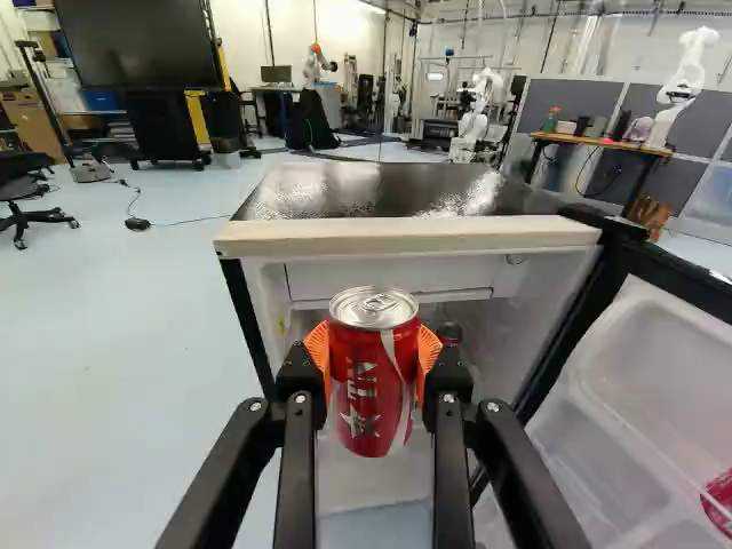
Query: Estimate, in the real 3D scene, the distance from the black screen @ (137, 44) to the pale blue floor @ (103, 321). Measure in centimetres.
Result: It comes to 323.4 cm.
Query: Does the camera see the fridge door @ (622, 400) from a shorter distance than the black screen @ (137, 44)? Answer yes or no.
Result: yes
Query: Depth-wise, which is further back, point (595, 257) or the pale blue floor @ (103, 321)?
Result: That would be the pale blue floor @ (103, 321).
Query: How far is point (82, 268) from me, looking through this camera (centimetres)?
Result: 160.1 cm.
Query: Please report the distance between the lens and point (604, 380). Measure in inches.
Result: I'd say 12.6 in.
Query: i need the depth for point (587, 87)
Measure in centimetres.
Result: 246.0 cm, roughly.
